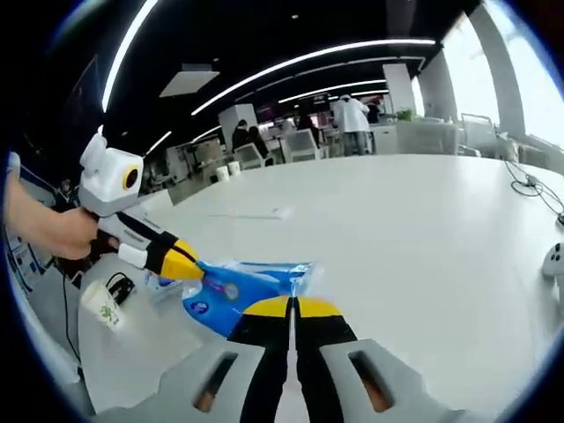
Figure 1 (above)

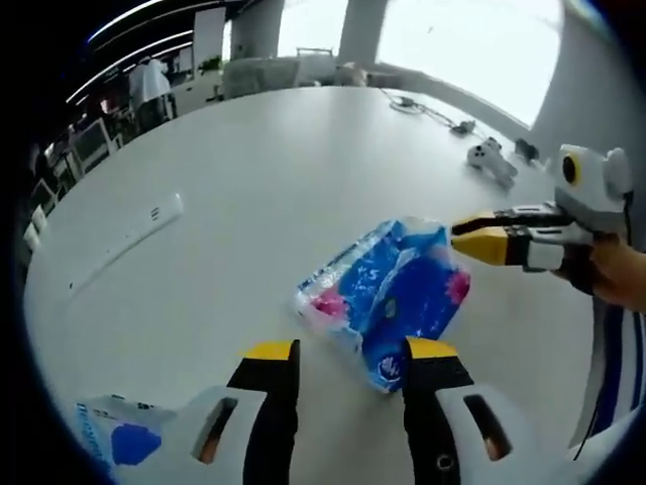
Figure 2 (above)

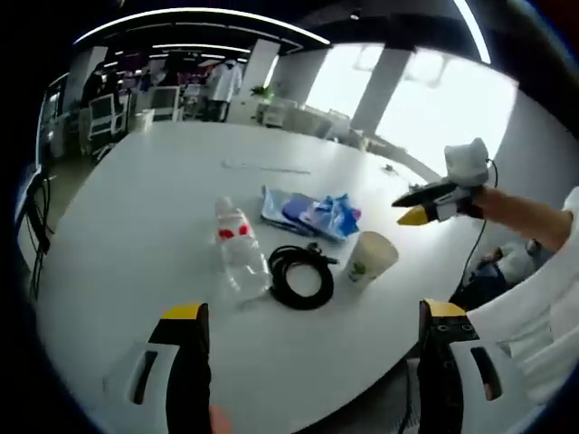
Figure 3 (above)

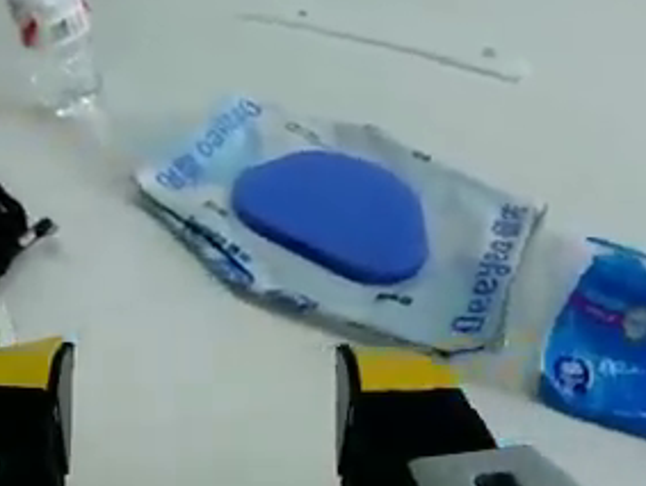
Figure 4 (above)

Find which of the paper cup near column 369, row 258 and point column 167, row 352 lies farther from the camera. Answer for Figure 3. The paper cup near column 369, row 258
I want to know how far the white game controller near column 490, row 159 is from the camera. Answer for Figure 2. Roughly 36.9 centimeters
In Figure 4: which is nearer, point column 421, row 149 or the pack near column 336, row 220 The pack near column 336, row 220
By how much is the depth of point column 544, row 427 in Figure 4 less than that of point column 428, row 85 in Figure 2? 125.9 centimeters
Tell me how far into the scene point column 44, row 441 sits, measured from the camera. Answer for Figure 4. Roughly 6.8 centimeters
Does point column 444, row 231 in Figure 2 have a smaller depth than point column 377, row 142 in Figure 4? Yes
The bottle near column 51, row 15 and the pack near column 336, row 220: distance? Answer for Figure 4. Roughly 24.0 centimeters
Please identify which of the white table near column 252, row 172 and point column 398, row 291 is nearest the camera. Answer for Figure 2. Point column 398, row 291
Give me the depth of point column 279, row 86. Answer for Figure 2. Roughly 94.5 centimeters
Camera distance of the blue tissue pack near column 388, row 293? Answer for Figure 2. Roughly 14.1 centimeters
